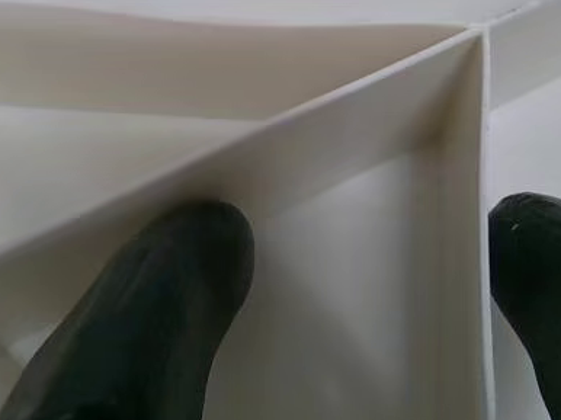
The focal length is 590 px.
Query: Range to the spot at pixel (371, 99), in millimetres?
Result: 93
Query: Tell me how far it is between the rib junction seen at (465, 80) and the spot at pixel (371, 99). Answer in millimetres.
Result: 21
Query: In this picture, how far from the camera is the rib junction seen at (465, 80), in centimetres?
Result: 10.2
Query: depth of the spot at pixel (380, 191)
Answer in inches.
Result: 4.8
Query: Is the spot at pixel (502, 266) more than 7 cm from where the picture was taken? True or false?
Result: True
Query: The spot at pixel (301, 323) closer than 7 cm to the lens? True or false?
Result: False
